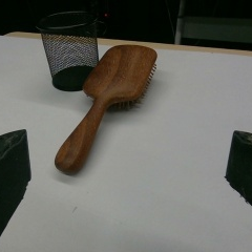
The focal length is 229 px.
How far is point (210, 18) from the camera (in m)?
1.526
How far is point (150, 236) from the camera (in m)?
0.176
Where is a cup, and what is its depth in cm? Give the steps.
Location: (71, 49)
Opposite edges: (45, 53), (97, 49)
Size in pixels = √((97 − 45)² + (53 − 49)²) = 52 px
True size ≈ 7.6 cm
Distance = focal length × true size ÷ size in pixels = 229 × 7.6 ÷ 52 = 33.5 cm
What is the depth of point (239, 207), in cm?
19.0
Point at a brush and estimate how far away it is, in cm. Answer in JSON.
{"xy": [111, 88], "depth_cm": 28.4}
